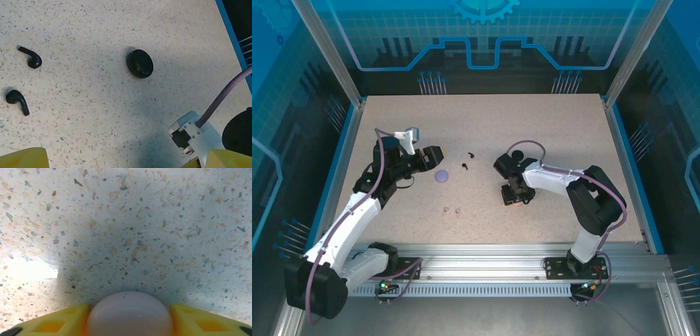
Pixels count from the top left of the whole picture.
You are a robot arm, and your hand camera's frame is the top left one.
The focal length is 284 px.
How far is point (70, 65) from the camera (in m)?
0.381
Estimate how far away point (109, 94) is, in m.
0.408
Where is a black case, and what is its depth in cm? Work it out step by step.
Location: (139, 63)
Endpoints: (132, 50), (146, 77)
Size in the image = √((146 − 132)² + (77 − 50)²) = 30 px
Actual size ≈ 4.9 cm
Distance from the camera = focal length × actual size ÷ size in the image = 284 × 4.9 ÷ 30 = 46.4 cm
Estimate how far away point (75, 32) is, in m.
0.410
